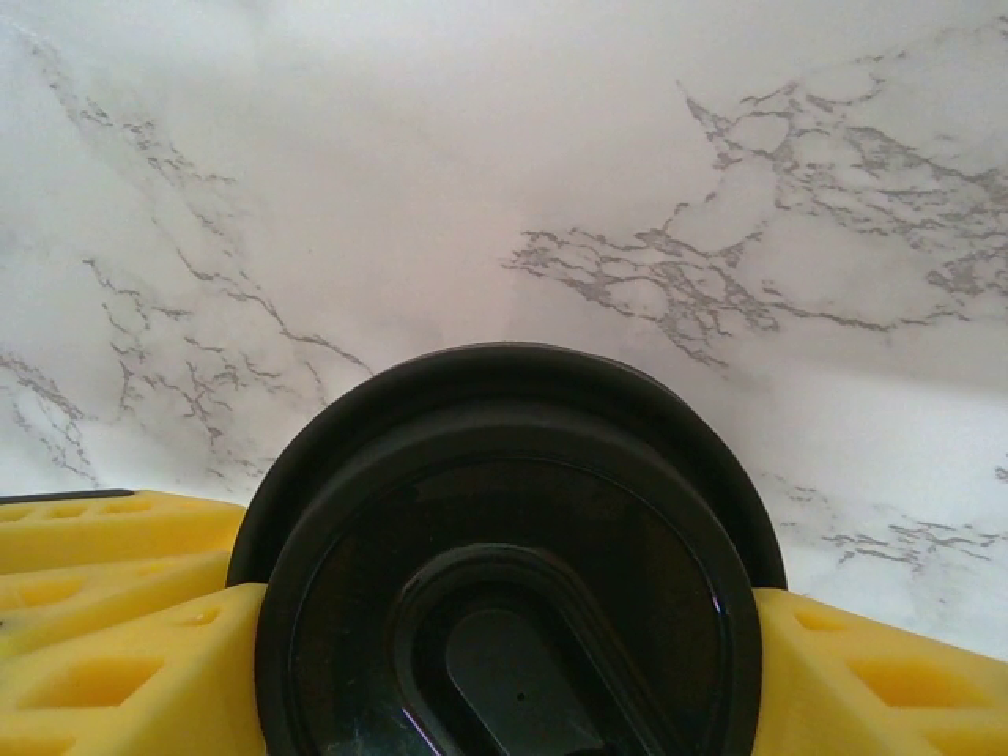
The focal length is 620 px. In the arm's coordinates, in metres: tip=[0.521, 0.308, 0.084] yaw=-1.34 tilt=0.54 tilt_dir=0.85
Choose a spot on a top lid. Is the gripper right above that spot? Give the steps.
Top lid: at (504, 583)
Spot straight below the gripper: (507, 622)
Offset right in the picture ≈ 0.003 m
Offset up in the picture ≈ 0.010 m
Picture right, in the arm's axes = (cos(yaw), sin(yaw)) = (cos(-1.34), sin(-1.34)) = (0.229, -0.973)
Picture up, in the arm's axes = (-sin(yaw), cos(yaw)) = (0.973, 0.229)
Move = offset right * picture right + offset up * picture up = 0.003 * (0.229, -0.973) + 0.010 * (0.973, 0.229) = (0.010, -0.001) m
Goal = tip + move = (0.521, 0.308) + (0.010, -0.001) = (0.531, 0.307) m
Length of the move = sqrt(0.010^2 + (-0.001)^2) = 0.010 m
Lined up (within 0.02 m)? 0.010 < 0.02, so yes
